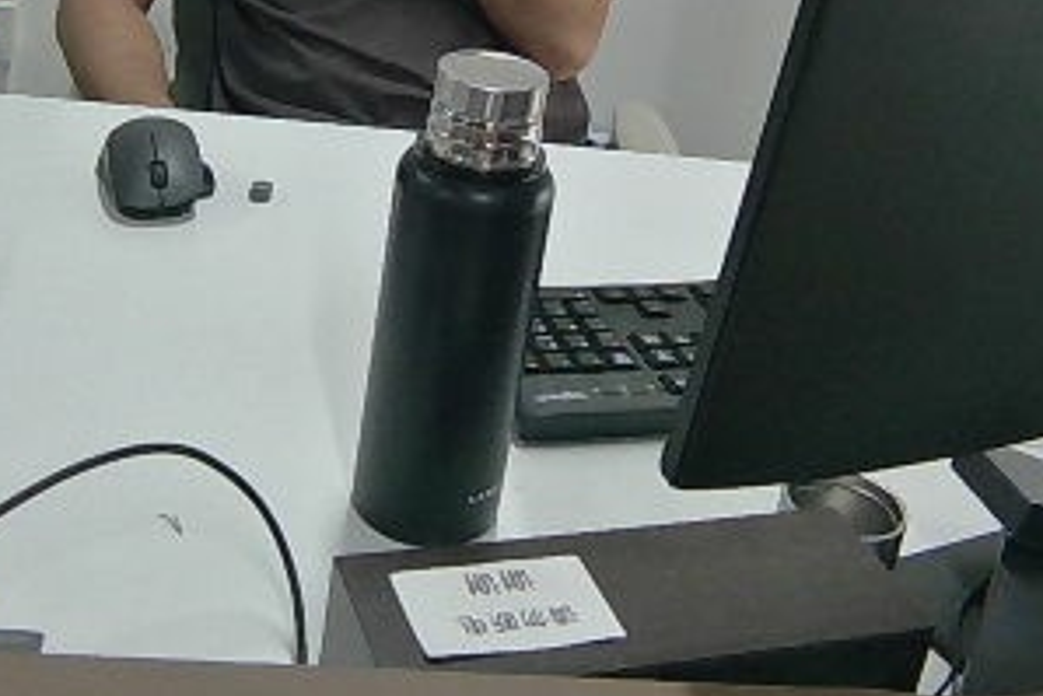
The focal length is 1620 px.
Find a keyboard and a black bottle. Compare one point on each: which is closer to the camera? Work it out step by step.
Keyboard: at (610, 351), depth ≈ 89.8 cm
Black bottle: at (470, 211), depth ≈ 68.2 cm
Comparison: 68.2 < 89.8
Answer: black bottle
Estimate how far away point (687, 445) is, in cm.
57.3
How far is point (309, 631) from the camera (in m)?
0.687
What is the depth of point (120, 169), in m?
1.021
